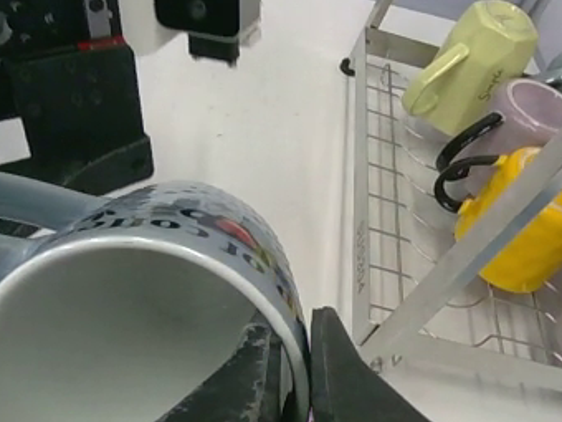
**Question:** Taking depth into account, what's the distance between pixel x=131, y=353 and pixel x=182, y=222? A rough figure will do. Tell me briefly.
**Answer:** Estimated: 55 millimetres.

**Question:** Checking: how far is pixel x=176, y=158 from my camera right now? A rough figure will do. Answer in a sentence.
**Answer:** The camera is 558 millimetres from pixel x=176, y=158.

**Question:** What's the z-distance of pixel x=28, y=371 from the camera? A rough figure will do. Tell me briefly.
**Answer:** Estimated at 142 millimetres.

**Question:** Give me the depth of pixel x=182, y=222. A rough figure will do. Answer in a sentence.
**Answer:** Its depth is about 130 millimetres.

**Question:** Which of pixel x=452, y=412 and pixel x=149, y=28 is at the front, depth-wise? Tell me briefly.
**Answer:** Going with pixel x=149, y=28.

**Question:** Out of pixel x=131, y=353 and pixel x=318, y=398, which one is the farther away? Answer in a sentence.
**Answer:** Pixel x=131, y=353 is further away.

